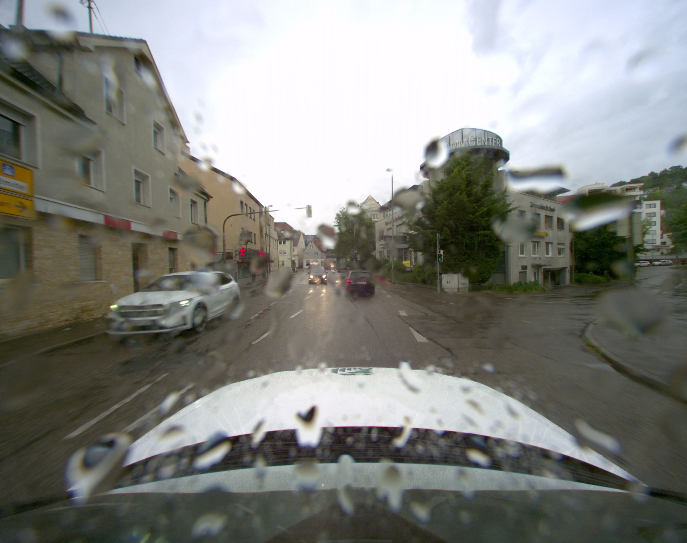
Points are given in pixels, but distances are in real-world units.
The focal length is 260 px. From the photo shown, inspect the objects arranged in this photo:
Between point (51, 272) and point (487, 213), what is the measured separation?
23319mm

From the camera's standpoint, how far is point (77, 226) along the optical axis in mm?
7956

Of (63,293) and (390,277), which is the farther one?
(390,277)

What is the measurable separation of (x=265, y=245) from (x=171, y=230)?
22493 millimetres

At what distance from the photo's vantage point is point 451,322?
782 centimetres

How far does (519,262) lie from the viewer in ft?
87.0

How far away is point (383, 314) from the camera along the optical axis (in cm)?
885

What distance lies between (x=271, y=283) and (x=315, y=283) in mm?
5532

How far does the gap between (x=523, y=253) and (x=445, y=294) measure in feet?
53.1

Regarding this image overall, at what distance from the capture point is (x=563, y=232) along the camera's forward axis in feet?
107

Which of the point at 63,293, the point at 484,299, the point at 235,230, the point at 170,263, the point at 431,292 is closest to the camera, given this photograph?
the point at 63,293

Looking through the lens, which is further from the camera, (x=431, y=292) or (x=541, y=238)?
(x=541, y=238)

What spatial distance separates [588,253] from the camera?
3595cm

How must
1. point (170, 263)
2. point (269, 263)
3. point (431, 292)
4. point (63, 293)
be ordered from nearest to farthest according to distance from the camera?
1. point (63, 293)
2. point (170, 263)
3. point (431, 292)
4. point (269, 263)

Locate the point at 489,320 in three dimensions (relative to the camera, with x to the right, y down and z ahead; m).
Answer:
(4.52, 1.60, 8.25)

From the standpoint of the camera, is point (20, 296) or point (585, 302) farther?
point (585, 302)

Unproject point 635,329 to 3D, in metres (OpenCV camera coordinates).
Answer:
(8.32, 1.69, 7.45)

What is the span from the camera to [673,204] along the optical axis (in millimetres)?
9559

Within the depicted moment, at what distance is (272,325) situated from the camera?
23.4 feet

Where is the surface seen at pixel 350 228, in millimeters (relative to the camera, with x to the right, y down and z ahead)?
(379, -8191, 51298)

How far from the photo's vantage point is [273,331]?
6.42 meters

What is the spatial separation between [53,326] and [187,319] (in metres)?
4.17

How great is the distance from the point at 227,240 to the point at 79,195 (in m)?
15.4
